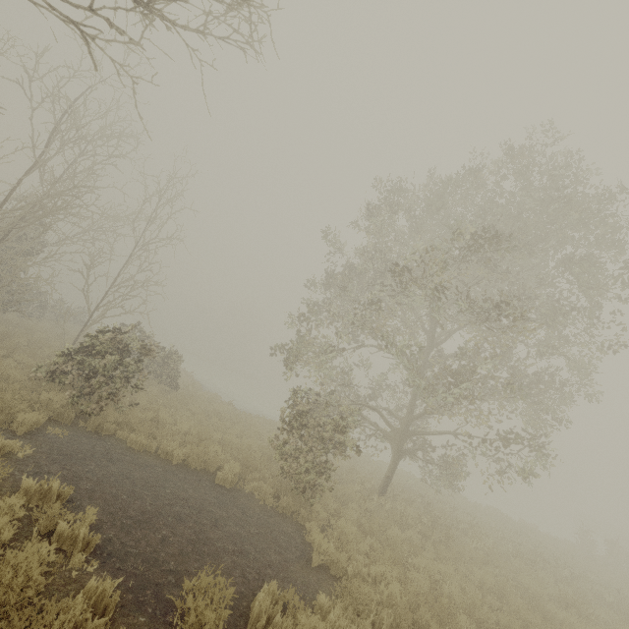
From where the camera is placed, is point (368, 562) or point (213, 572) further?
point (368, 562)

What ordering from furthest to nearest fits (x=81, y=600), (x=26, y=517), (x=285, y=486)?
(x=285, y=486) → (x=26, y=517) → (x=81, y=600)

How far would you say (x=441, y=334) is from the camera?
1438 centimetres

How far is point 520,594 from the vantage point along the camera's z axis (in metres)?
9.21

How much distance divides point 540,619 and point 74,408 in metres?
13.1

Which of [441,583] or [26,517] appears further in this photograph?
[441,583]

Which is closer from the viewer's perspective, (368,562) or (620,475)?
(368,562)

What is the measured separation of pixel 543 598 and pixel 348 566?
21.8 feet

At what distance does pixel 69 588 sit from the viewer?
3.90 meters

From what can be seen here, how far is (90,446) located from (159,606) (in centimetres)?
505

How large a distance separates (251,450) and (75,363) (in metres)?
6.18

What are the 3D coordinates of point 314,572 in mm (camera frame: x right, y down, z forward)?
(-10, 5255, 6406)

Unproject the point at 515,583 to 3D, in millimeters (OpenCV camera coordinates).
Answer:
(6146, 8220, 9617)

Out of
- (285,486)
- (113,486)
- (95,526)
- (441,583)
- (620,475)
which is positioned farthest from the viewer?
(620,475)

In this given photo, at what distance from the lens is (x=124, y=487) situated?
6.60 metres

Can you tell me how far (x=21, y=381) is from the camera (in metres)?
9.08

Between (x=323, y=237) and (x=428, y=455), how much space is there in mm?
11399

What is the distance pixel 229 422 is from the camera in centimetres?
1413

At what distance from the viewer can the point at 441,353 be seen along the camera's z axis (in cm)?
1433

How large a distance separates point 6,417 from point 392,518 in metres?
11.0
